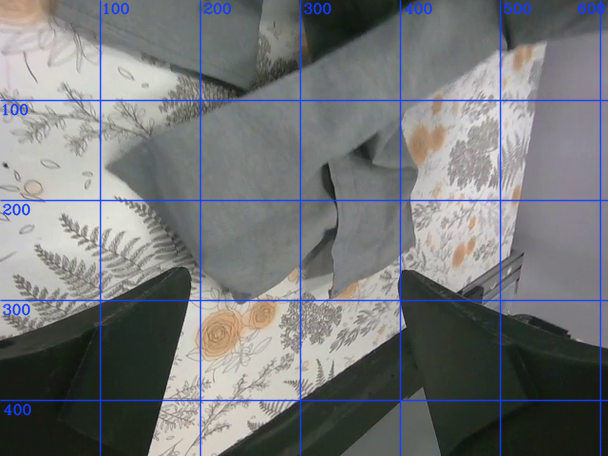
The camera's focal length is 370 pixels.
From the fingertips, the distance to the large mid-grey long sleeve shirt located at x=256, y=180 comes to 9.4 centimetres.
